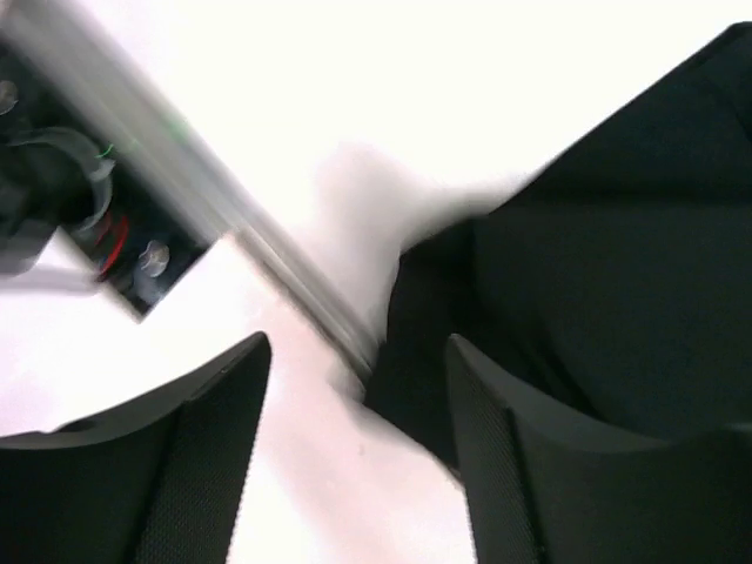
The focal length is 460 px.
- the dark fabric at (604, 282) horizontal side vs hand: Right.
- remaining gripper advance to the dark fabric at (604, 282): 0.083 metres.
